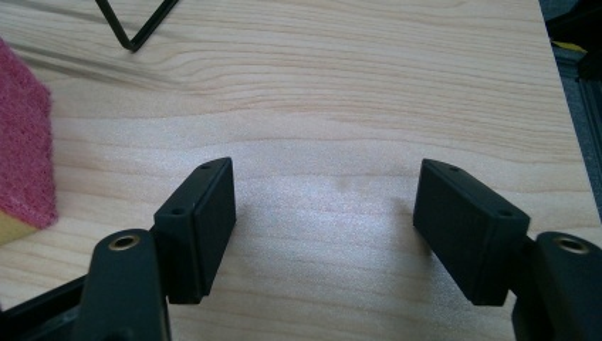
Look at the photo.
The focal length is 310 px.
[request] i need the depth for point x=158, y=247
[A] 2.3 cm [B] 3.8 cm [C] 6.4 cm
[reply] [C]
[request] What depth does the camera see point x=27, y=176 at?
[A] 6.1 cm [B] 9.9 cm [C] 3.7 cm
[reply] [B]
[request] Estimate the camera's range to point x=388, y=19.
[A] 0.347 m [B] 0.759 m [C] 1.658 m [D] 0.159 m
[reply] [D]
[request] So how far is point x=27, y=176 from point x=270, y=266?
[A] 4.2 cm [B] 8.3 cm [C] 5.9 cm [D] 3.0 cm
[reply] [B]
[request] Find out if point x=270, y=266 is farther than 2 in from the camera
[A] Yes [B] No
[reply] [A]
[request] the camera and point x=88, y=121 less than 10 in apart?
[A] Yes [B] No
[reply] [A]
